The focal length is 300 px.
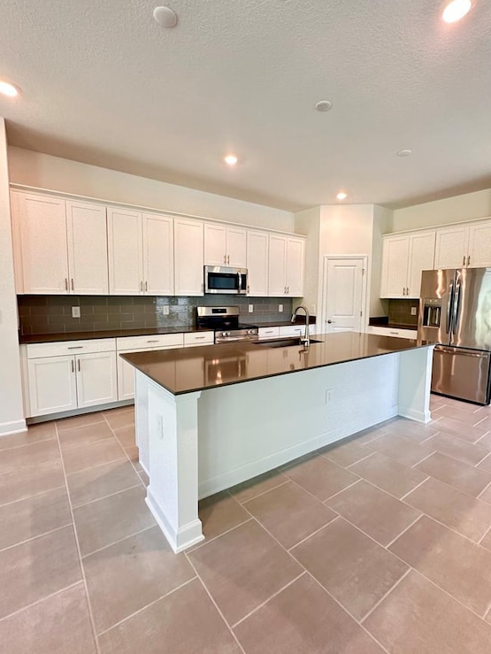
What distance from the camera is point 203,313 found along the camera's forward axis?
4496 millimetres

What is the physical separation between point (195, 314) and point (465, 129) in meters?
3.77

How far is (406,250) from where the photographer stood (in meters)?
4.80

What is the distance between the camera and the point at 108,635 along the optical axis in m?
1.24

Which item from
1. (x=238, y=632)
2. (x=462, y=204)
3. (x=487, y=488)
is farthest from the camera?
(x=462, y=204)

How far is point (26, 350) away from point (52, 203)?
157 centimetres

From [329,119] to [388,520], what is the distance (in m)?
3.10

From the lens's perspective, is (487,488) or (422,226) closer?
(487,488)

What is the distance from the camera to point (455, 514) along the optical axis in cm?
186

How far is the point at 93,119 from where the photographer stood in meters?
2.71

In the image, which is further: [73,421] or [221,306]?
[221,306]

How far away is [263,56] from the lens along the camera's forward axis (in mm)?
1906

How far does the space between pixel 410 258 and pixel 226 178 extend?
315 cm

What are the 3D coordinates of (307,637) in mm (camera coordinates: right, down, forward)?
(252, 1248, 1215)

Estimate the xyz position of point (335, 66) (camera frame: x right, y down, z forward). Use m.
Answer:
(0.61, -1.75, 1.97)

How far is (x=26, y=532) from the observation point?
5.88 feet

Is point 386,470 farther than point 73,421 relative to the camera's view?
No

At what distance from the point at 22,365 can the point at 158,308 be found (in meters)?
1.74

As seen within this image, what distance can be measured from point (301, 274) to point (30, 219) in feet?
13.1

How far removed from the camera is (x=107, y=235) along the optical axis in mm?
3634

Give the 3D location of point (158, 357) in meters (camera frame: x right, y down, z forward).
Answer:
(-0.63, 0.22, 2.23)

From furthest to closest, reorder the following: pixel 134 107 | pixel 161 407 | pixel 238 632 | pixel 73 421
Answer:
pixel 73 421 → pixel 134 107 → pixel 161 407 → pixel 238 632

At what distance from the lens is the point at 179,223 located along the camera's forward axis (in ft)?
13.5
